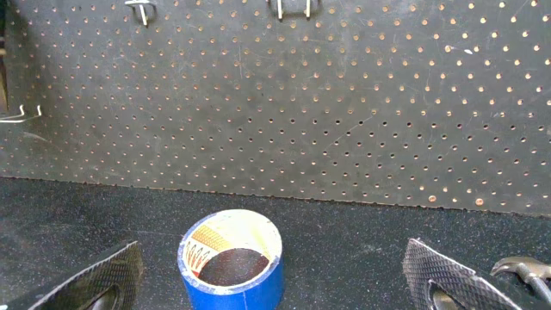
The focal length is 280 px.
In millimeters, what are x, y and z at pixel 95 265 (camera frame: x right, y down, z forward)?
(-48, 29, 75)

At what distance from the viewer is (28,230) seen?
33.7 cm

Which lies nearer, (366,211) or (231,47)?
(231,47)

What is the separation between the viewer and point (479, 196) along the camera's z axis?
0.32 metres

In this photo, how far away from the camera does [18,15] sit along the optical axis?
0.34 meters

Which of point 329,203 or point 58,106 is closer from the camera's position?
point 329,203

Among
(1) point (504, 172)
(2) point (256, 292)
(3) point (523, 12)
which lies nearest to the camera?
(2) point (256, 292)

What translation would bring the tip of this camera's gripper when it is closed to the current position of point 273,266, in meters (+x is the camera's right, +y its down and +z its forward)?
(-0.001, 0.054, 0.120)

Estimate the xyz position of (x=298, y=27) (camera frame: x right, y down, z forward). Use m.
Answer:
(0.025, -0.133, 0.287)

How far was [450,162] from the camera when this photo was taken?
12.11 inches

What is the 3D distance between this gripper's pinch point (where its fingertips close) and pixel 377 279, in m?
0.20

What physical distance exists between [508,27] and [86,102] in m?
0.47

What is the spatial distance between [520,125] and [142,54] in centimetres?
41.4

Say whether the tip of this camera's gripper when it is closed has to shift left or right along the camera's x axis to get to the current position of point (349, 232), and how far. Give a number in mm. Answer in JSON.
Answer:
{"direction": "right", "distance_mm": 82}

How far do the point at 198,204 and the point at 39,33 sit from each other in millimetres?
286

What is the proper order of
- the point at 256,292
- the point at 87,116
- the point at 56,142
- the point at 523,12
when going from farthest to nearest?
the point at 56,142 → the point at 87,116 → the point at 523,12 → the point at 256,292

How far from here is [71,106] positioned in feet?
1.22

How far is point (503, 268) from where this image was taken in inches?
9.51

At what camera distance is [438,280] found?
80mm

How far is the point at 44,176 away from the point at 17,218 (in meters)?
0.09

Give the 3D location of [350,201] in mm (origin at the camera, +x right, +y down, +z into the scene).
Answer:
(95, 53, 347)

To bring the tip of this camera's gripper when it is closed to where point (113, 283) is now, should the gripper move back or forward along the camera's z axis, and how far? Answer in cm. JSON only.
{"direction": "back", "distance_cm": 2.1}

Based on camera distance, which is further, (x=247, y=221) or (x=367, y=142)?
(x=367, y=142)

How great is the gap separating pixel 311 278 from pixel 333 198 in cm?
11.5

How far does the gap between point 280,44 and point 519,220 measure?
1.060 feet

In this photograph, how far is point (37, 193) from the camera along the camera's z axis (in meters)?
0.40

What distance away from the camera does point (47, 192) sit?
0.40 metres
